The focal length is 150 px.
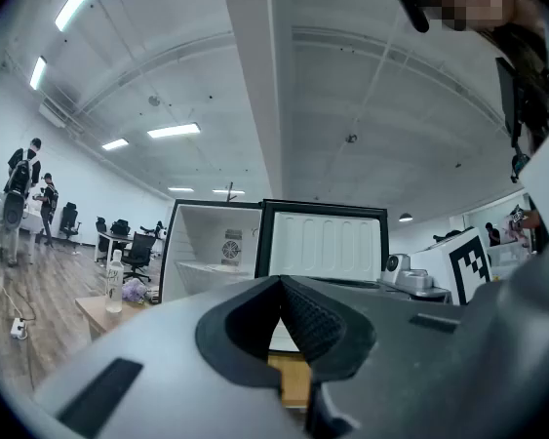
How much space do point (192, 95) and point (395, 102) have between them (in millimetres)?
3516

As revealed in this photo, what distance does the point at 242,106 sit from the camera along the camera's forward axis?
225.9 centimetres

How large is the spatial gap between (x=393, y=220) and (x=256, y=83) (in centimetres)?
616.3

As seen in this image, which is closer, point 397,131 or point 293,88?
point 293,88

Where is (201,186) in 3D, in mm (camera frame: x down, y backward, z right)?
(-1223, -5224, -2819)

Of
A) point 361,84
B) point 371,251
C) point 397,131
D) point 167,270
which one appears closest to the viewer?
point 371,251

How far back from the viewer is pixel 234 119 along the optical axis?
2.546 m

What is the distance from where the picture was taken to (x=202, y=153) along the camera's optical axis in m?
3.567

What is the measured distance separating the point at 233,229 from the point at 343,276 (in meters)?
0.514

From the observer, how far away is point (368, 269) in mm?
382

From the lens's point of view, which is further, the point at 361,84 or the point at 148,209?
the point at 148,209

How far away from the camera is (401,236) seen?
4087 millimetres

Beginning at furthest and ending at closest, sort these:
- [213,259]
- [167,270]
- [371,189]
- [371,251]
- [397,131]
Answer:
[371,189] > [397,131] > [213,259] > [167,270] > [371,251]

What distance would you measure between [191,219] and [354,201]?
16.863 feet

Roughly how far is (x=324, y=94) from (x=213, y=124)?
2.299m

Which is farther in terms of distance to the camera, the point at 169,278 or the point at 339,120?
the point at 339,120

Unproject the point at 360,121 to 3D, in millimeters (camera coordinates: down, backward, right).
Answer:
(-1702, -2040, 1524)

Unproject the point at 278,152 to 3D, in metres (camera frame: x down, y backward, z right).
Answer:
(-0.781, -1.611, 0.046)

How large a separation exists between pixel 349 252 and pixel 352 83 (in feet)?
8.200

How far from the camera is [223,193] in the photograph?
5396 mm

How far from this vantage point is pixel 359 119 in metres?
2.009

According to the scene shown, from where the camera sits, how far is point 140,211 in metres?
4.116

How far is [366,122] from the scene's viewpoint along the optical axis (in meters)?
2.026
